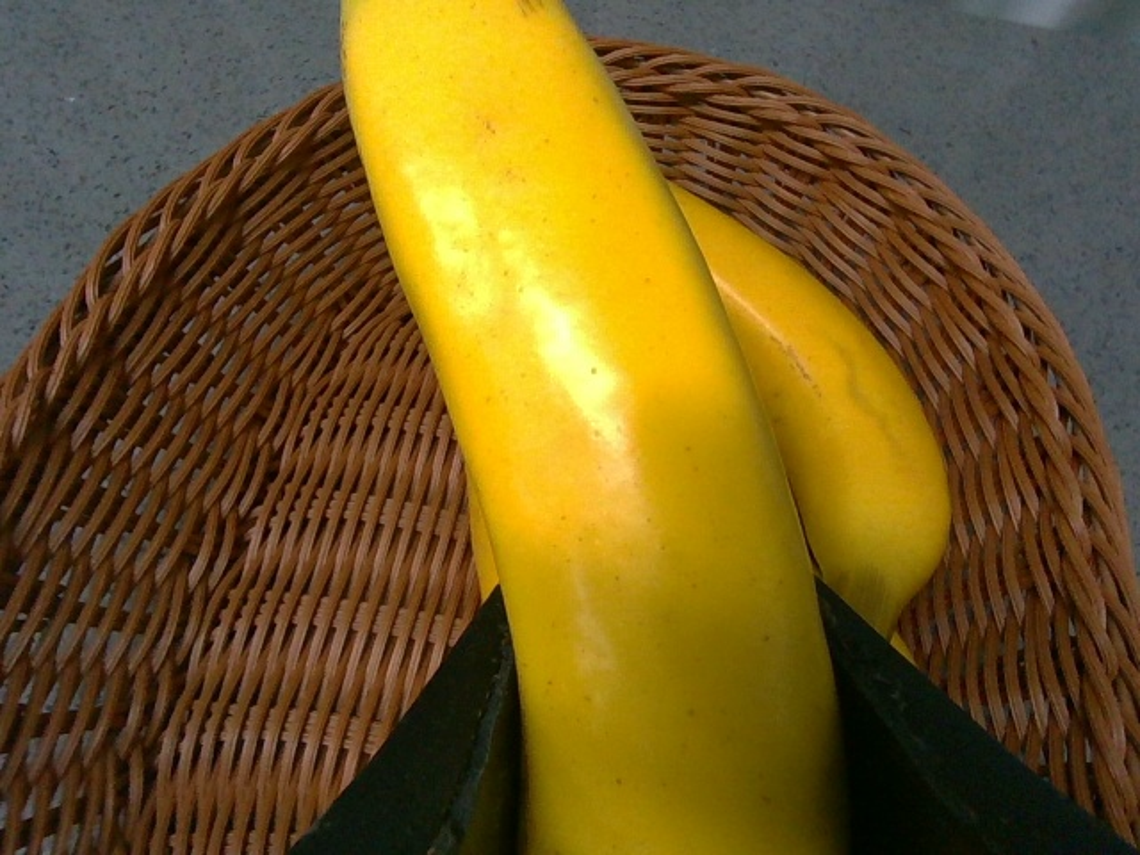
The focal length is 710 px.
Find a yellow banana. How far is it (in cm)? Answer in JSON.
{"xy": [588, 392], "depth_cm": 7.3}
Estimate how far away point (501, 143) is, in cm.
7.9
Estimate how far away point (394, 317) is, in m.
0.236
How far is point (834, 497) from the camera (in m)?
0.175
